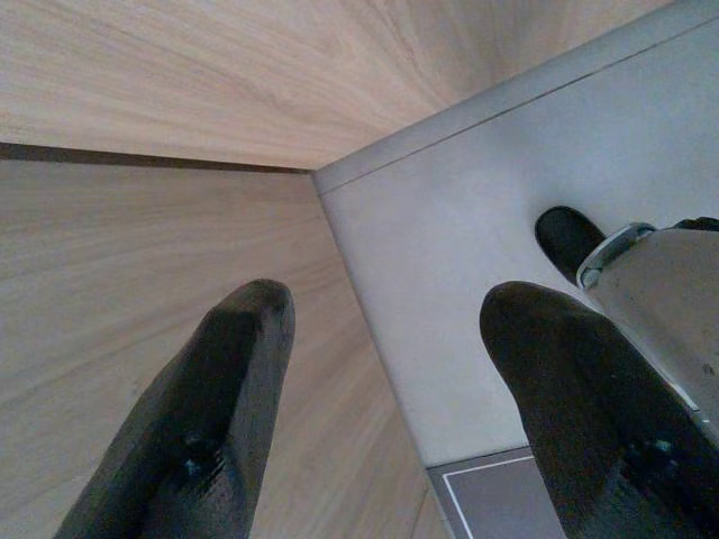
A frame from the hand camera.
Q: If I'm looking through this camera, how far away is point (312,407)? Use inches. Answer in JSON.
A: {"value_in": 20.3}
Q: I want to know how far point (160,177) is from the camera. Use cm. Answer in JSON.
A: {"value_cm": 40.9}
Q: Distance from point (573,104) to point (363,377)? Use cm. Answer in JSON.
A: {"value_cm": 47.3}
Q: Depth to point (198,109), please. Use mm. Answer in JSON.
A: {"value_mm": 320}
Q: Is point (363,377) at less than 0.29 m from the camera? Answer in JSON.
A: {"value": false}
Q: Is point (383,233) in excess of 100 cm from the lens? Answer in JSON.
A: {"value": false}
